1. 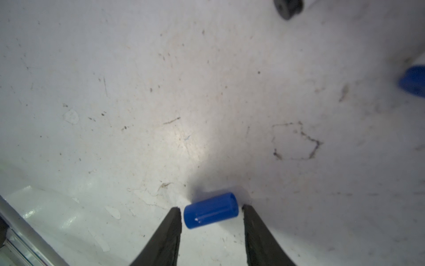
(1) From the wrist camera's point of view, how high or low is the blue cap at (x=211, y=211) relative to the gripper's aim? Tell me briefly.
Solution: Around 0.3 centimetres up, I think.
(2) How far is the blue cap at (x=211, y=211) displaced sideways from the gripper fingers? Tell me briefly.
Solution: Around 0.2 centimetres to the right.
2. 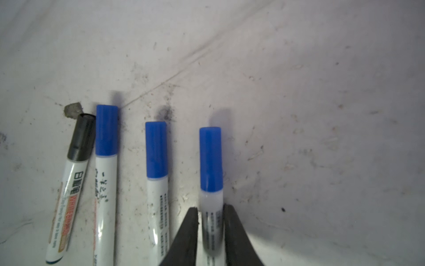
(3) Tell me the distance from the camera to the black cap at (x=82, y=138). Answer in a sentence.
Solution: It's roughly 11.4 centimetres from the lens.
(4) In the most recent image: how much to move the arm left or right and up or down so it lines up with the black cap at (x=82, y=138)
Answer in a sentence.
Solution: The move is 9.6 centimetres to the left and 3.0 centimetres up.
